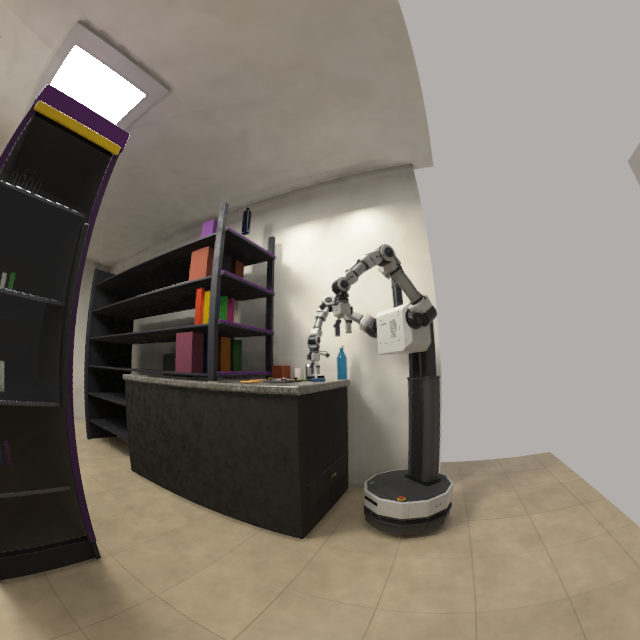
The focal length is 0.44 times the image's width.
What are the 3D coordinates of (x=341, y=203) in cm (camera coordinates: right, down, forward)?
(20.1, -109.1, 249.7)

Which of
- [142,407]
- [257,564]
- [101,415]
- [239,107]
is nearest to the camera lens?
[257,564]

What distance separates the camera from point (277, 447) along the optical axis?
4.636ft

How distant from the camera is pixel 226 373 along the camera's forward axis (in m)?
1.816

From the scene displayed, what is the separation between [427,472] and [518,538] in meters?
0.712

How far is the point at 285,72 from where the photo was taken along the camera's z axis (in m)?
1.338

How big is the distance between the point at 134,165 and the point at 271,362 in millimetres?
2298

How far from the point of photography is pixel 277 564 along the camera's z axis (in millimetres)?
1015

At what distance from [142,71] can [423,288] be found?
8.487 ft

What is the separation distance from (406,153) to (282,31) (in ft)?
4.958

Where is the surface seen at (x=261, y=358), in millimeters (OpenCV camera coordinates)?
(-543, 357, 2577)

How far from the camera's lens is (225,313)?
222.3 centimetres

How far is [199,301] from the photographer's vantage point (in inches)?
77.88

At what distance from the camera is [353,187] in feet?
8.119

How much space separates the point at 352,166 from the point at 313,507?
2.736m

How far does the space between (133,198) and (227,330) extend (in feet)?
6.698

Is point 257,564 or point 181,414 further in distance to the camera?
point 181,414

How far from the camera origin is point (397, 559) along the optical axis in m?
1.015

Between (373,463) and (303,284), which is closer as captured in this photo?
(373,463)

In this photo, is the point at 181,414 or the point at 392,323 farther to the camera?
the point at 181,414

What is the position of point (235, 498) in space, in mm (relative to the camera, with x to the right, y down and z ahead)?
(-527, 1112, 1471)

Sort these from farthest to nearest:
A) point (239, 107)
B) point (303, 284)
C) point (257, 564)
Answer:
point (303, 284), point (239, 107), point (257, 564)

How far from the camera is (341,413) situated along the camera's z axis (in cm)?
198.3
